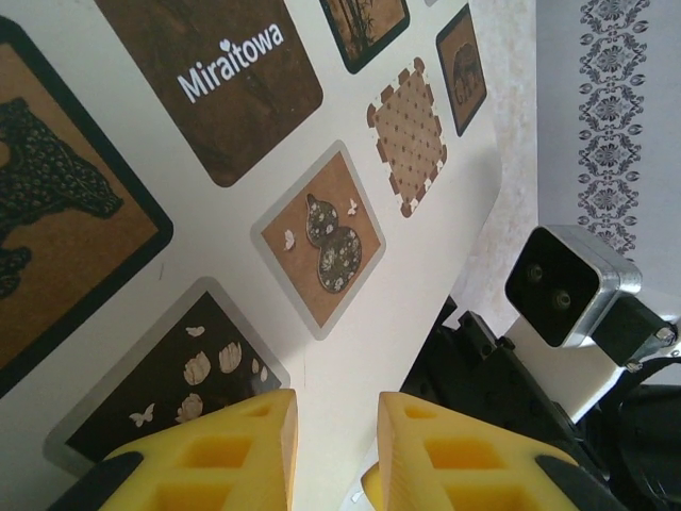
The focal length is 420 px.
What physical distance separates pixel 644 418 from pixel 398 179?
0.598 ft

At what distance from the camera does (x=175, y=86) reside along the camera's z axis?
0.07 m

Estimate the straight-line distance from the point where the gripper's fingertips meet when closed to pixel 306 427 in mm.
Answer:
18

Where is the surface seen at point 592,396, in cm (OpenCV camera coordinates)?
(11.1, 5.9, 17.7)

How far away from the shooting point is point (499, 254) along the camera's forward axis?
0.46 m

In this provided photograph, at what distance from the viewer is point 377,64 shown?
118mm

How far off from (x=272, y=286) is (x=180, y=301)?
23 mm

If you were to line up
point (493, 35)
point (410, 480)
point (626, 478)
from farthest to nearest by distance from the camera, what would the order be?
point (493, 35), point (626, 478), point (410, 480)

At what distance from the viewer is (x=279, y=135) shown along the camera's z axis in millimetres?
92

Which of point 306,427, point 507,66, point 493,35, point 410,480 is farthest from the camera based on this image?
point 507,66

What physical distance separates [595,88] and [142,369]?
25.46 inches

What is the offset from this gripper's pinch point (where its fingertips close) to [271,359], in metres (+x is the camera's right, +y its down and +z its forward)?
(-0.015, -0.011, 0.002)

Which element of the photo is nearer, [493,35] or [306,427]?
[306,427]

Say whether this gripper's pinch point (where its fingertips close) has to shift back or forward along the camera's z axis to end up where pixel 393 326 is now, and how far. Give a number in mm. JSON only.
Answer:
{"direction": "forward", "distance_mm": 44}

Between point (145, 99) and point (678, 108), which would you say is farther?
point (678, 108)

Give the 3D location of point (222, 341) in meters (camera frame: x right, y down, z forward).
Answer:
(-0.022, 0.017, 0.085)

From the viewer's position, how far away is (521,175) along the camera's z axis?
0.50 metres

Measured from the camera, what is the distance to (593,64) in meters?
0.54

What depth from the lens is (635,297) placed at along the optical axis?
0.16 m

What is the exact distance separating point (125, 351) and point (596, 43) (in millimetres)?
654

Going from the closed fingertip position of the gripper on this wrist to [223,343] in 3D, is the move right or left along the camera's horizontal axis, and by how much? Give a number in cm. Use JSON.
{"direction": "left", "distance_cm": 2.3}

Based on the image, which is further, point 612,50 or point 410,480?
point 612,50

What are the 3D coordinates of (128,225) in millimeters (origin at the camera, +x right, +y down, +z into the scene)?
(-34, -6, 68)

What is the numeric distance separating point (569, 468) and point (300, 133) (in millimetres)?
82

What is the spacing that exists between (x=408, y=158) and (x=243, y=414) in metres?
0.09

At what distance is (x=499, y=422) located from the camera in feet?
0.62

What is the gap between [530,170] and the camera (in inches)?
20.68
